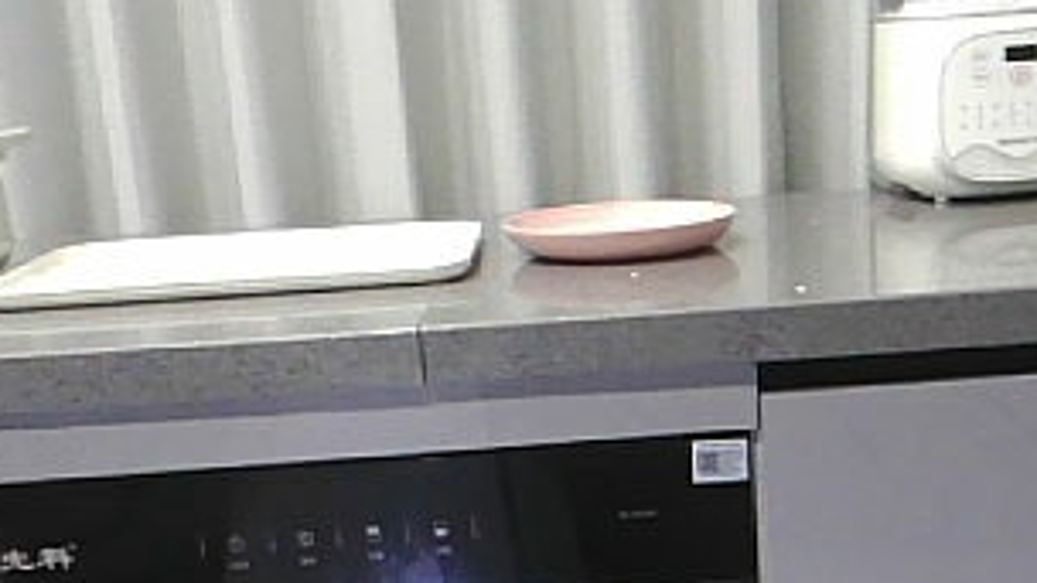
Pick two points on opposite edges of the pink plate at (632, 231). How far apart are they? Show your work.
True span ≈ 17.7 cm
Edges: (506, 231), (721, 231)
Span in the image = 721 − 506 = 215 px
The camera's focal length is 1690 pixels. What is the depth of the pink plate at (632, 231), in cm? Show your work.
Distance from the camera = focal length × true span / span in the image = 1690 × 17.7 / 215 = 139.1 cm
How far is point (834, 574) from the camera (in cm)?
122.4
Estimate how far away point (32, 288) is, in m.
1.32
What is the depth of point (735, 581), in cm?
122.4
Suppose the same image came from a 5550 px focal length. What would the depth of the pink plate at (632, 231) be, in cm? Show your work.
Distance from the camera = focal length × true span / span in the image = 5550 × 17.7 / 215 = 456.9 cm
